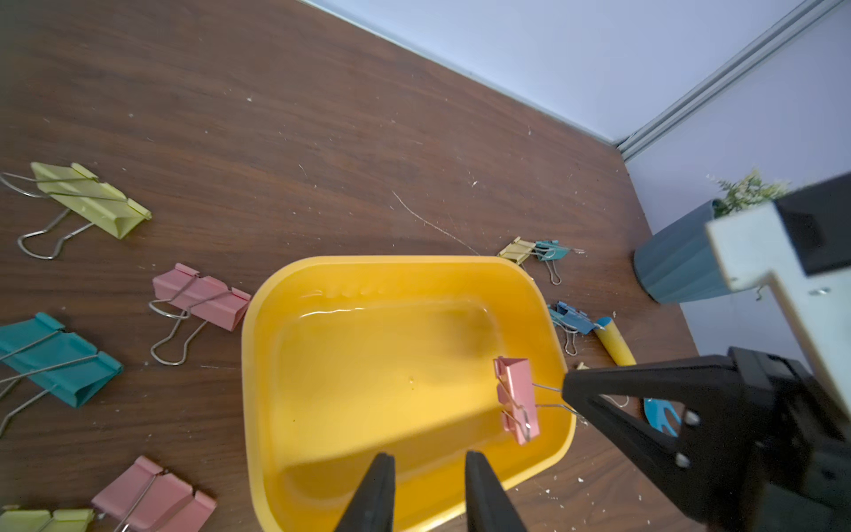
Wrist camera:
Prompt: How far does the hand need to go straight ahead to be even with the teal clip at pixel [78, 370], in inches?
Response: 2.6 inches

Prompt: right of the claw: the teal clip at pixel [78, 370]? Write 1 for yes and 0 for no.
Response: 0

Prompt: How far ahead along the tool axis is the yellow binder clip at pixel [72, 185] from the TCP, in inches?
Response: 5.4 inches

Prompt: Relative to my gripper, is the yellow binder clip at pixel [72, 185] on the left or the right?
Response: left

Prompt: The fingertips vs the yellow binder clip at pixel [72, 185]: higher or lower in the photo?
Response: lower

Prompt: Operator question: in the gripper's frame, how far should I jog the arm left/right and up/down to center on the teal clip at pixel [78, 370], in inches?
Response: left by 7.7 inches, down by 1.0 inches

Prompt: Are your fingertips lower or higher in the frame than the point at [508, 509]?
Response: higher

